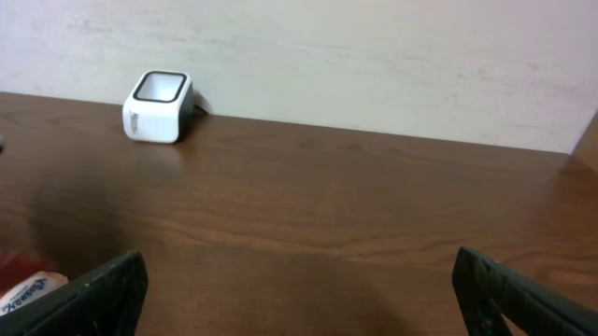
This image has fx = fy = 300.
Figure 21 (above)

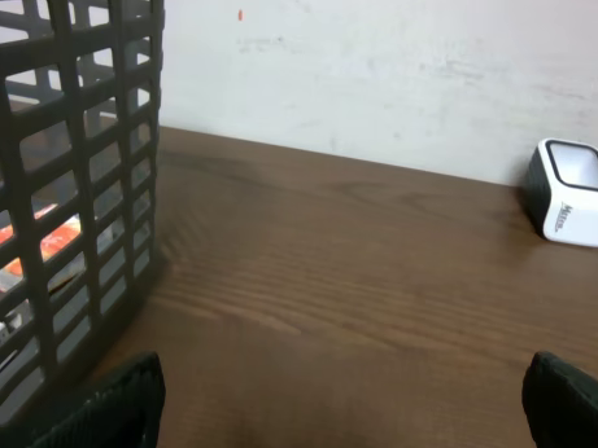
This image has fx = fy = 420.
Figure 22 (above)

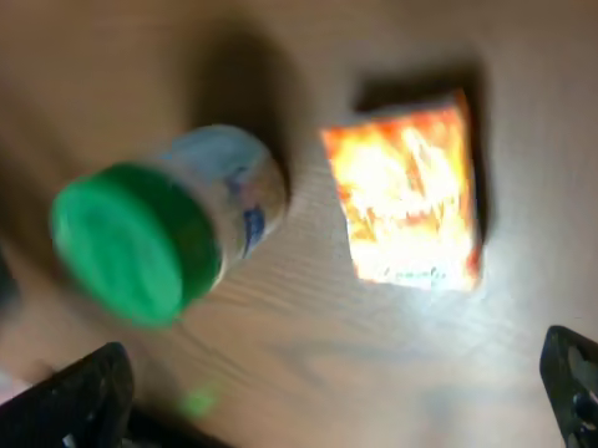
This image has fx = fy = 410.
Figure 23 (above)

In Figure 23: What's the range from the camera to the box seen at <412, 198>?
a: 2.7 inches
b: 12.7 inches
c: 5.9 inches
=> c
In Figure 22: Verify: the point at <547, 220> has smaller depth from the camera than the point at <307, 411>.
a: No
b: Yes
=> a
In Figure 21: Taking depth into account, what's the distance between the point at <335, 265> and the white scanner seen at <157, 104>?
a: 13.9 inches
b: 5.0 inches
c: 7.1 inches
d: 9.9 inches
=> a
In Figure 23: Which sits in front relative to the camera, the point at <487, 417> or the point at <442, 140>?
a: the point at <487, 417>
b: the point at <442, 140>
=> b
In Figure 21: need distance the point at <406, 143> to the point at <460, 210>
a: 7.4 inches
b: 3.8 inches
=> a
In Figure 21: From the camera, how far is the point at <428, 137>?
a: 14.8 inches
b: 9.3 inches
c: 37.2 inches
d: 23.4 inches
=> d
